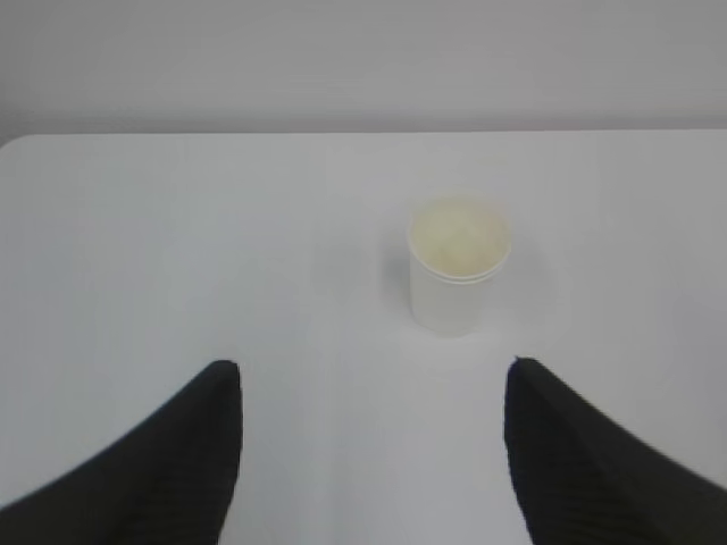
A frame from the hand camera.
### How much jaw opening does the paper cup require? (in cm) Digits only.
5.5

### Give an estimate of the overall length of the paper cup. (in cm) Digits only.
9.6

